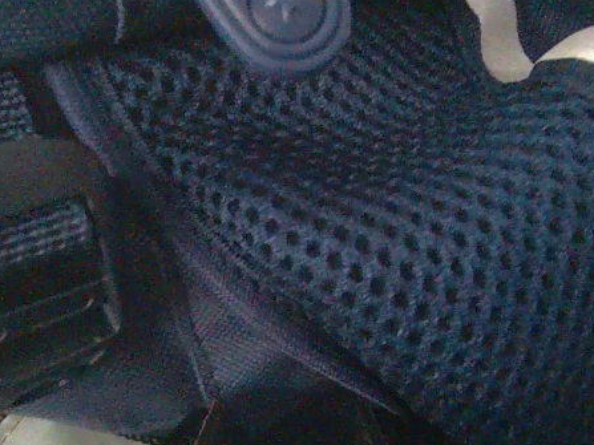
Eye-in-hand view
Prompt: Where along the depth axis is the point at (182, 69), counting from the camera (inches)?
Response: 3.2 in

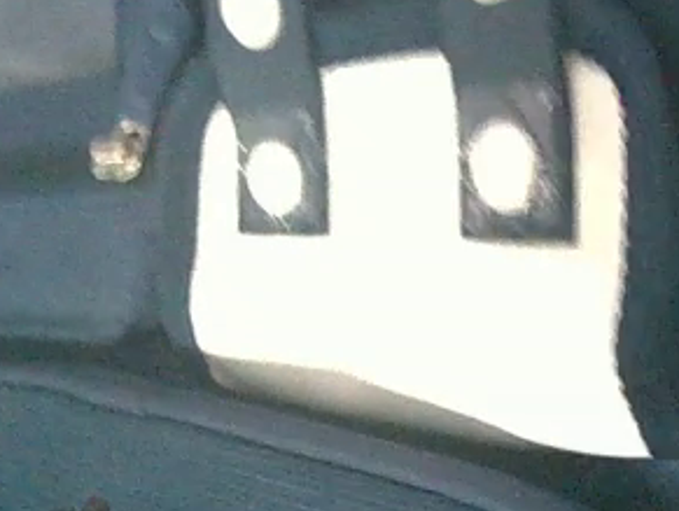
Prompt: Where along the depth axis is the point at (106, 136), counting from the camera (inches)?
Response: 9.1 in

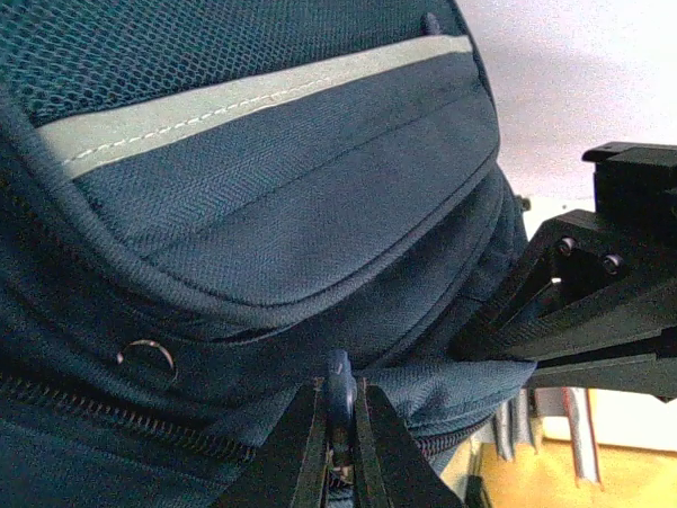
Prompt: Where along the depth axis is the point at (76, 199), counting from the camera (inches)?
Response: 3.5 in

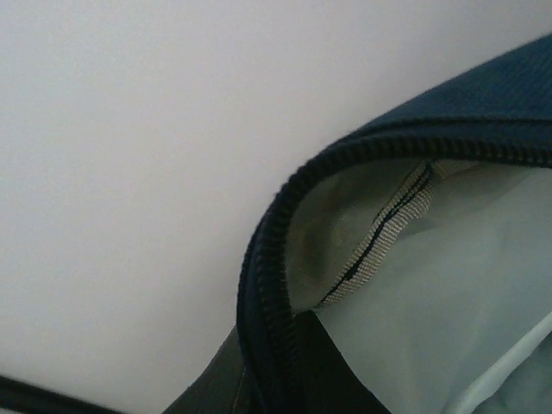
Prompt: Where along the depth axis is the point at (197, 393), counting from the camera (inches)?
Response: 2.1 in

